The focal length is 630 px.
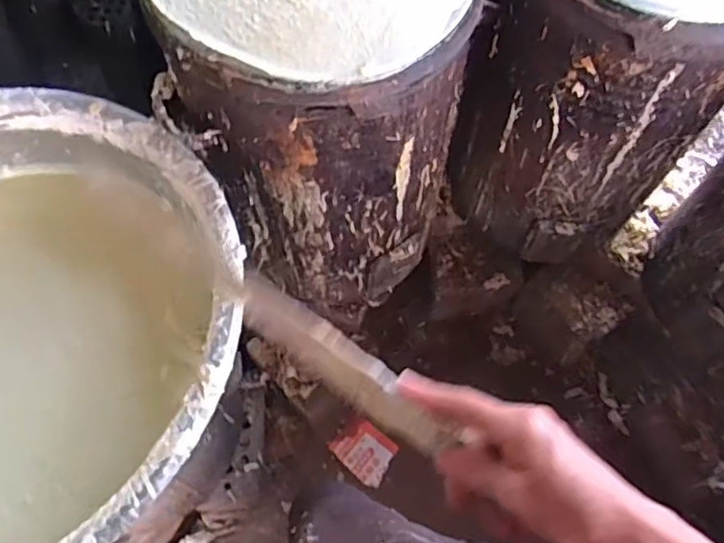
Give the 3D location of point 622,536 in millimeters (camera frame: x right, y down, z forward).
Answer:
(136, 136, 329)

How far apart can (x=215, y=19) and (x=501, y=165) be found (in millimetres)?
543

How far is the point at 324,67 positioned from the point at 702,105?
1.708 ft

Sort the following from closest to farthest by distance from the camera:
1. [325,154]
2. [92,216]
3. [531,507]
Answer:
[531,507], [325,154], [92,216]

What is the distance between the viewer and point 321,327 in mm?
419

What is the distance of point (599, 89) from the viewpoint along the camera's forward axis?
783 millimetres

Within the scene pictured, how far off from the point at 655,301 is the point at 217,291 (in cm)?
89.3

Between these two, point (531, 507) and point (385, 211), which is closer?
point (531, 507)

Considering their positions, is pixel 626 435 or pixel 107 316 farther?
pixel 626 435

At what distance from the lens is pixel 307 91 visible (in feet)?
2.111

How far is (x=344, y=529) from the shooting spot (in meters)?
0.532

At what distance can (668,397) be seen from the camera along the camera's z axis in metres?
1.192

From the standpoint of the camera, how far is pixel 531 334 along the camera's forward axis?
4.396ft

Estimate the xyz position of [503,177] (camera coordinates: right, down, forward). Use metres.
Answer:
(0.241, -0.161, 1.046)

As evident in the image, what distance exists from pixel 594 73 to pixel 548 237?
0.403 m

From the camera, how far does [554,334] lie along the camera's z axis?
1322 millimetres

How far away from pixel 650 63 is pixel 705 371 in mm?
655

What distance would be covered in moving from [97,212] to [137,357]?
20.0cm

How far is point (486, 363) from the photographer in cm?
139.1

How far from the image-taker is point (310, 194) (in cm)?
82.4

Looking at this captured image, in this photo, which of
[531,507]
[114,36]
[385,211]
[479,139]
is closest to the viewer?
[531,507]

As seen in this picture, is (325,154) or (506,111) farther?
(506,111)

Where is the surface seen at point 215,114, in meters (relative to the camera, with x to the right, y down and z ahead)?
(-0.168, -0.184, 0.731)
